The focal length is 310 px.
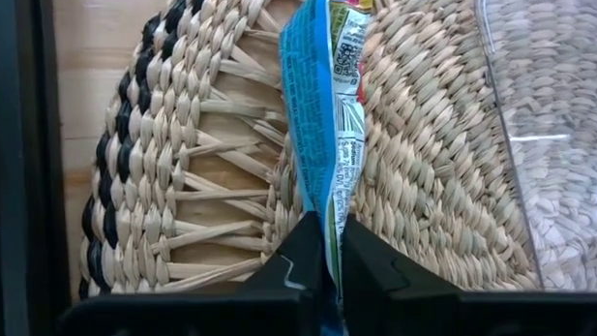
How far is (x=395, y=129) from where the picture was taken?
0.127 meters

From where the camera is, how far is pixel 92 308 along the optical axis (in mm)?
35

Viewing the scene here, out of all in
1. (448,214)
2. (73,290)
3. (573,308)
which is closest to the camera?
(573,308)

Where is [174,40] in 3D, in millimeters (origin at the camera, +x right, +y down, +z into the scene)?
(-46, -48, 117)

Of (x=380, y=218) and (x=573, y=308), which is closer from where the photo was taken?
(x=573, y=308)

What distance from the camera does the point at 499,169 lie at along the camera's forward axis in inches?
5.19

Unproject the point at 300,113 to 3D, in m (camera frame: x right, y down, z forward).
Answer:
(0.001, -0.017, 0.097)

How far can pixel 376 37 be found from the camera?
12.8 centimetres

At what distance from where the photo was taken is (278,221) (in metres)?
0.117

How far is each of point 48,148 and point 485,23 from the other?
178 mm

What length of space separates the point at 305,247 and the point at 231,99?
0.222 feet

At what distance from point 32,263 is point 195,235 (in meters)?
0.048

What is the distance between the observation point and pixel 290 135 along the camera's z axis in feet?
0.332

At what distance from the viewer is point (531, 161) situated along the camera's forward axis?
135mm

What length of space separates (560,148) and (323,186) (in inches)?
4.68

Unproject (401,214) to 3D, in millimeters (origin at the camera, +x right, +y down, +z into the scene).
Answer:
(41, 18, 124)

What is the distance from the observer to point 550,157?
136 millimetres

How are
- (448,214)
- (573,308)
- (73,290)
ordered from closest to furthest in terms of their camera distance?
(573,308)
(73,290)
(448,214)

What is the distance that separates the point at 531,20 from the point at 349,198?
0.415 ft

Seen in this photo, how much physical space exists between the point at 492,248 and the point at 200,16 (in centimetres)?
14.9

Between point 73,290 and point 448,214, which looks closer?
point 73,290

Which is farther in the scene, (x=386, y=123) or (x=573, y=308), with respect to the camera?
(x=386, y=123)

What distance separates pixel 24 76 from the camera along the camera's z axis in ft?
0.321
